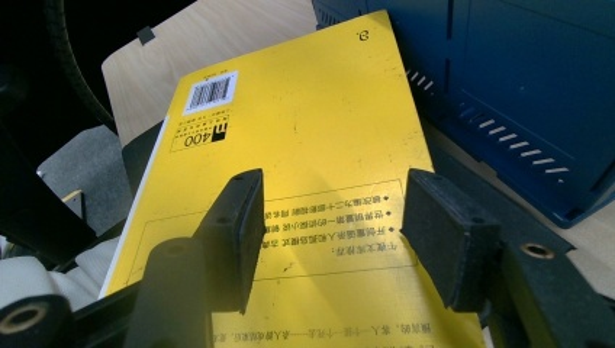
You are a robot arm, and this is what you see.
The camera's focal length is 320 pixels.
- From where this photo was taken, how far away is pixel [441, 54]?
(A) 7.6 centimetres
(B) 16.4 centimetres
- B
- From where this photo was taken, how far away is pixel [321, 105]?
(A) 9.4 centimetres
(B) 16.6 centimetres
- B
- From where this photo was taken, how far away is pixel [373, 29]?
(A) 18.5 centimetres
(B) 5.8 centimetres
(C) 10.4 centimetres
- A
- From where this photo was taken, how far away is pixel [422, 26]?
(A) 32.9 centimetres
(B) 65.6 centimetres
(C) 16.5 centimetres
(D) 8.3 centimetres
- C
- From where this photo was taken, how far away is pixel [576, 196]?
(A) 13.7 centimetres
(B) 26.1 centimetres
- A
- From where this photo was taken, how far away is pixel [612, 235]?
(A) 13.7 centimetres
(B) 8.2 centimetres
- A
